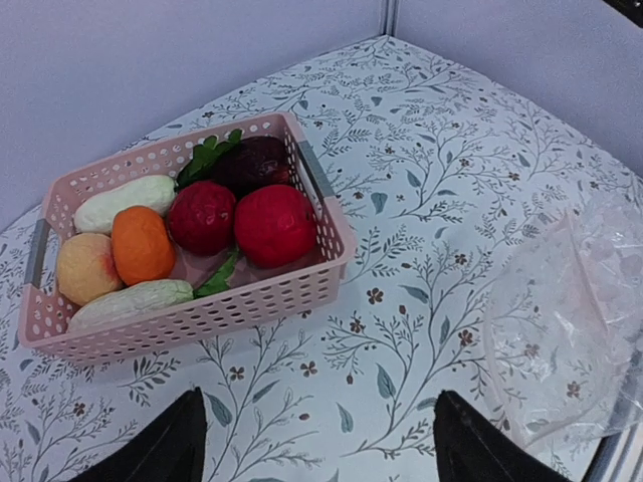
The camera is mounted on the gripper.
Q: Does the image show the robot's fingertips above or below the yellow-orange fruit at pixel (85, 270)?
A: In the image, the robot's fingertips are below the yellow-orange fruit at pixel (85, 270).
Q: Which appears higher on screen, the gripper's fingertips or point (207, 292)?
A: Point (207, 292) is higher in the picture.
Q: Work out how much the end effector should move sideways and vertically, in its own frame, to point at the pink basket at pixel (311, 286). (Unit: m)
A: Move the gripper 0.006m to the left and 0.063m down.
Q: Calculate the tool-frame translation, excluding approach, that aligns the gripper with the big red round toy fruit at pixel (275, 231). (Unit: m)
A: It's 0.037m to the left and 0.030m down.
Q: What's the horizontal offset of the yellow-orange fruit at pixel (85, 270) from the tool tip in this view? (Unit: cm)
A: Probably 21.0cm to the left.
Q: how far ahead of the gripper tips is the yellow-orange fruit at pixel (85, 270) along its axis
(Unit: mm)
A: Still 158mm.
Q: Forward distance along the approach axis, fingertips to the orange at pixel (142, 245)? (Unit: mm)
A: Still 182mm.
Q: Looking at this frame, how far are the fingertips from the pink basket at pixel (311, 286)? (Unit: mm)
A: I'd put it at 175mm.
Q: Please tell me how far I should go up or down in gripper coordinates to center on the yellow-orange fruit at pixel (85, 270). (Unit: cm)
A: Move 5.2cm down.
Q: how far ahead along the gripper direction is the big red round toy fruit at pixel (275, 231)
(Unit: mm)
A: Estimated 194mm.
